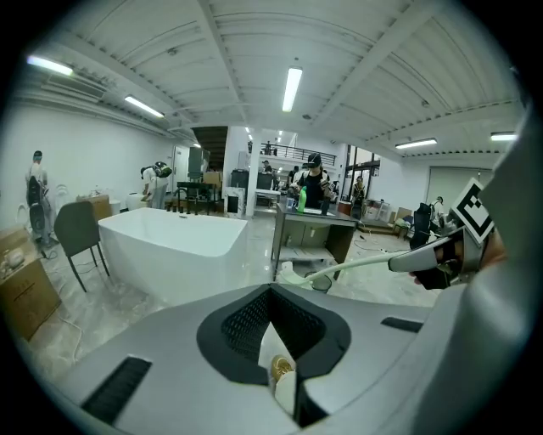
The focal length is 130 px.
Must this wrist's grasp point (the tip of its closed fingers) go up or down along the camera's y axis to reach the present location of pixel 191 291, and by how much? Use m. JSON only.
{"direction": "down", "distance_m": 0.460}

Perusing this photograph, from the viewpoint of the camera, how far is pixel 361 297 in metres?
1.11

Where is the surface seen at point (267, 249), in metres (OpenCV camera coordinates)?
(-0.076, 0.503, 1.983)

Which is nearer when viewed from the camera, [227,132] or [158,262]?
[158,262]

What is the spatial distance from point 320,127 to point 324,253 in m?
3.66

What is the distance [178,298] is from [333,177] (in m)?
8.08

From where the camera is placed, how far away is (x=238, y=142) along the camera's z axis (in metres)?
4.37

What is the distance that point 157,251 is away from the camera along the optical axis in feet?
2.13

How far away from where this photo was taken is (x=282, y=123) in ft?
10.65

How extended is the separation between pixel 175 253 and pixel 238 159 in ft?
16.08

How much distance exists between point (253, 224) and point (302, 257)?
1.80 meters

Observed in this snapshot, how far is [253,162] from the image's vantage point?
3466 millimetres

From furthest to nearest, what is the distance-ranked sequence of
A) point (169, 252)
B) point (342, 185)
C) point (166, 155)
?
point (342, 185), point (166, 155), point (169, 252)

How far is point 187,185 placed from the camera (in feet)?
10.19

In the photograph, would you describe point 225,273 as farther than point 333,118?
No

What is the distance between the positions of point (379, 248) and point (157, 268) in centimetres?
378.1

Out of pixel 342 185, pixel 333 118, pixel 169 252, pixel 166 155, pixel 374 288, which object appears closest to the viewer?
pixel 169 252

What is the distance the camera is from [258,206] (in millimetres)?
4000

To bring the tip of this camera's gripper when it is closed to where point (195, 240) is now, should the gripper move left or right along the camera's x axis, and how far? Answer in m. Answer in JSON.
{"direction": "left", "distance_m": 0.528}

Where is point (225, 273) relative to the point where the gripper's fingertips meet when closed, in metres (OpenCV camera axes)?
(-0.298, 0.295, 0.616)

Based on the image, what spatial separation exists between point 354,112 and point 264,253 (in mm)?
3548

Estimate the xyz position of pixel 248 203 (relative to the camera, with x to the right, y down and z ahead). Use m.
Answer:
(-0.704, -0.407, 3.654)

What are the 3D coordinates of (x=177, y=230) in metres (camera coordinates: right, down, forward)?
(-0.763, 0.106, 0.894)

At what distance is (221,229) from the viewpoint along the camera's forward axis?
104.7 cm

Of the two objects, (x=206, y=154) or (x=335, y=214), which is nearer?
(x=335, y=214)

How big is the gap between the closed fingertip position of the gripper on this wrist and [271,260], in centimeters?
166.8

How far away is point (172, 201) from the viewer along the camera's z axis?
145.90 inches
